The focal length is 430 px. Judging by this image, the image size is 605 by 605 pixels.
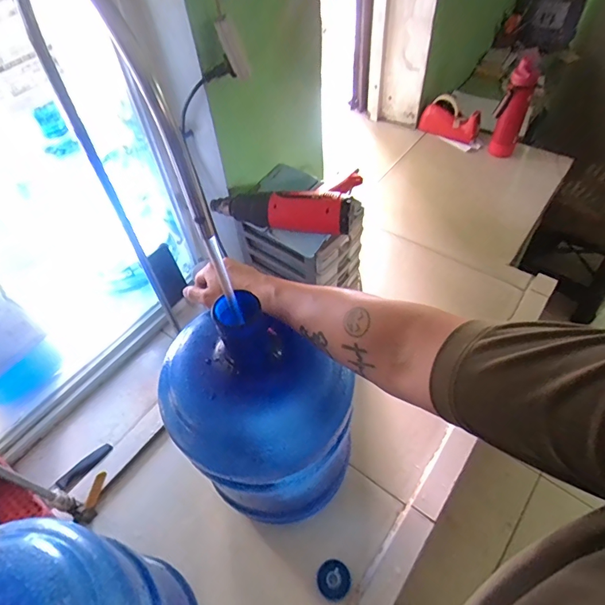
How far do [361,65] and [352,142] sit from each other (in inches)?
9.82

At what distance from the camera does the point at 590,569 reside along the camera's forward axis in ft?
0.780

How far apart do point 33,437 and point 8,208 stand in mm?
467

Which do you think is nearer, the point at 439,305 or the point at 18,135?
the point at 18,135

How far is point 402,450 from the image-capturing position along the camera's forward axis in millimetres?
843

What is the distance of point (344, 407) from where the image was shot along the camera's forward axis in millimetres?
565

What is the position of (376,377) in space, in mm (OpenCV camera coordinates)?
(67, 68, 384)

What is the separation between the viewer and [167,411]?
52.6 centimetres

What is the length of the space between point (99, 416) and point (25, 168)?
523 millimetres

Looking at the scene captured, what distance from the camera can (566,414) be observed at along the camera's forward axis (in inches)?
10.07

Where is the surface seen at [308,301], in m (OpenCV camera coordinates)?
(0.006, -0.002, 0.453)

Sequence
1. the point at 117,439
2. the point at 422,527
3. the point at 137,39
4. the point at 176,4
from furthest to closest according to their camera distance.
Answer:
the point at 117,439, the point at 422,527, the point at 137,39, the point at 176,4

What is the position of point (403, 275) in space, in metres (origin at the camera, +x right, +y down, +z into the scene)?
(0.286, -0.077, 1.216)

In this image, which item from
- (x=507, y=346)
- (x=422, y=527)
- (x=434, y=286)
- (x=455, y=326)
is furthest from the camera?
(x=434, y=286)

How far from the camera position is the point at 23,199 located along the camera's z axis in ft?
2.863

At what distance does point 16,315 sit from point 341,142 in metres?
1.241

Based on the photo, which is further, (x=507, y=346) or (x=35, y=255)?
(x=35, y=255)

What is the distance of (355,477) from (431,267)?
0.613 m

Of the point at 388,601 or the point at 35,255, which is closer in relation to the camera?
the point at 388,601

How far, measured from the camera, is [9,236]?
0.900 meters

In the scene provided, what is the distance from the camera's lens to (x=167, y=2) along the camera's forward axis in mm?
607

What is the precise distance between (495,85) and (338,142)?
2.380 feet

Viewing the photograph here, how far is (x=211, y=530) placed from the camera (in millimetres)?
759
